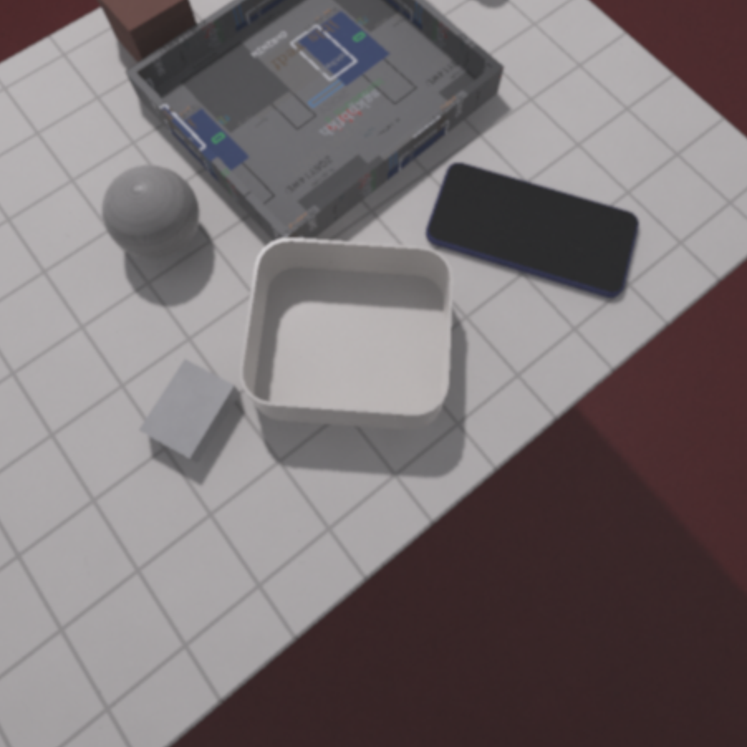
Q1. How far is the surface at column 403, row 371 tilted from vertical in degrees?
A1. 90 degrees

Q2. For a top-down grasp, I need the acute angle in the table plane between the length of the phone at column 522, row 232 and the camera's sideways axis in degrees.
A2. 19 degrees

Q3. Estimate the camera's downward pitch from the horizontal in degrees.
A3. 74 degrees

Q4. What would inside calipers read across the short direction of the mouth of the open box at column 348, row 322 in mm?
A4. 119 millimetres

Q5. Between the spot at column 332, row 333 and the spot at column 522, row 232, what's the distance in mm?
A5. 170 millimetres

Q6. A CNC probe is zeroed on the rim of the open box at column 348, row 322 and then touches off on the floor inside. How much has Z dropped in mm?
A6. 48 millimetres

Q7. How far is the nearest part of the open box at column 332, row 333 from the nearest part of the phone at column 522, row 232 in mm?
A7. 27 millimetres

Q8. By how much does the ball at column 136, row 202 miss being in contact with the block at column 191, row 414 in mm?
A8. 81 millimetres

